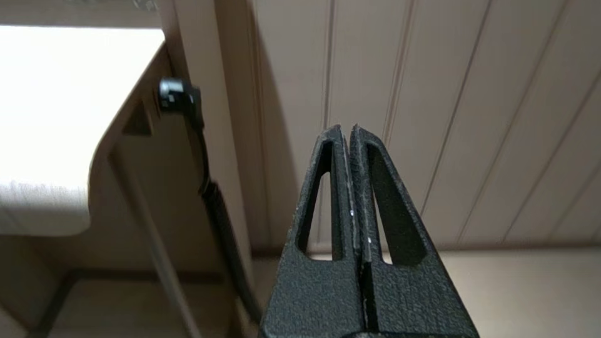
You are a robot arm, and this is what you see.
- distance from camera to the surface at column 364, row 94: 708 mm.
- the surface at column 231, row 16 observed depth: 581 mm.
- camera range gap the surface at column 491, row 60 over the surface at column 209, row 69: 99 mm.
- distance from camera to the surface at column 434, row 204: 938 mm.
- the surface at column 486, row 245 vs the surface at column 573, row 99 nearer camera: The surface at column 573, row 99.
